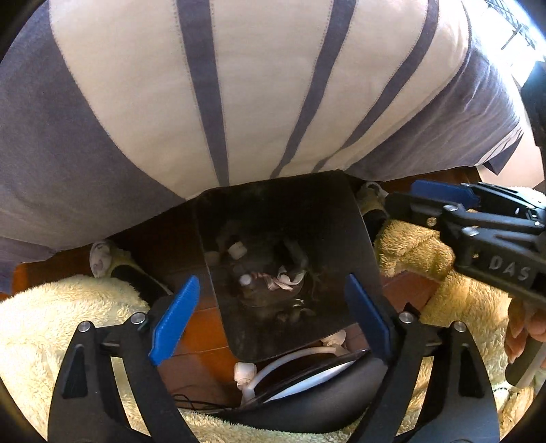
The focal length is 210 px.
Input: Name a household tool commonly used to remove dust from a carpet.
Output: A vacuum cleaner
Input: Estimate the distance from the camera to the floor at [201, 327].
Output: about 39.9 cm
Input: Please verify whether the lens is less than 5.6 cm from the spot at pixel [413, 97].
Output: nope
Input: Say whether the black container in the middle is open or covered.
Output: Open
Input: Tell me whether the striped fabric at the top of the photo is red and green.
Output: No, it isn't
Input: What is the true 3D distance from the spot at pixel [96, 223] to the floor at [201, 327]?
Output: about 35.0 cm
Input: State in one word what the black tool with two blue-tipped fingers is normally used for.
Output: Gripping
